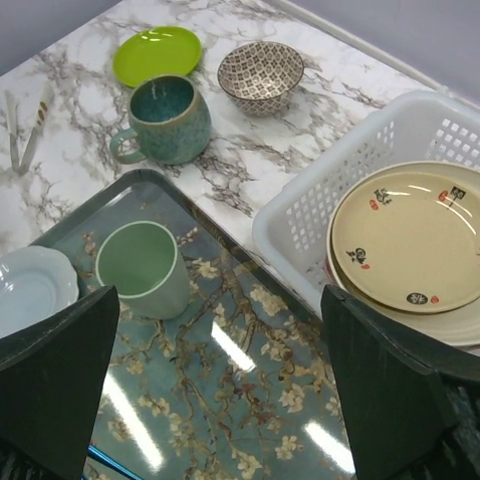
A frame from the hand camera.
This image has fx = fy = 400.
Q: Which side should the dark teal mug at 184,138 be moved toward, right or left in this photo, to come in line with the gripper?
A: right
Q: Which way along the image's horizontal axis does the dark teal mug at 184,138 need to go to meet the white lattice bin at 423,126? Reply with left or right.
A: right
